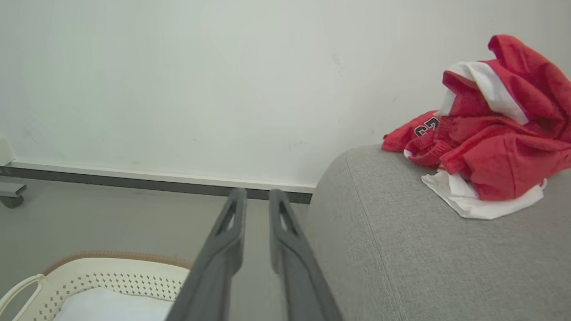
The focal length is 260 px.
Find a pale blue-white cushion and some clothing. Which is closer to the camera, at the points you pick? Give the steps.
Pale blue-white cushion: at (102, 318), depth ≈ 46.4 cm
Clothing: at (501, 149), depth ≈ 24.4 cm
Compare the depths: 24.4 < 46.4
Closer: clothing
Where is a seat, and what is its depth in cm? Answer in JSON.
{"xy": [426, 277], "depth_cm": 22.9}
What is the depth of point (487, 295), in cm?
20.0
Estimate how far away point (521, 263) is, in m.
0.214
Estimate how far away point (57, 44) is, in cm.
63.6
